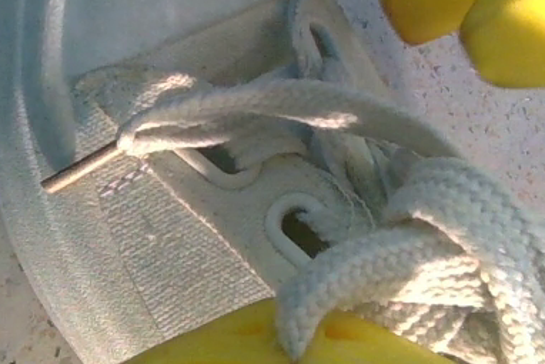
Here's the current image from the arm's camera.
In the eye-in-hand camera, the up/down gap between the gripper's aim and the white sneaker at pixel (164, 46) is 4 centimetres up.
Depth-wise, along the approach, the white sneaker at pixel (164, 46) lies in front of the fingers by 4 centimetres.
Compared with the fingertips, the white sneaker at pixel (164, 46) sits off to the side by 3 centimetres left.
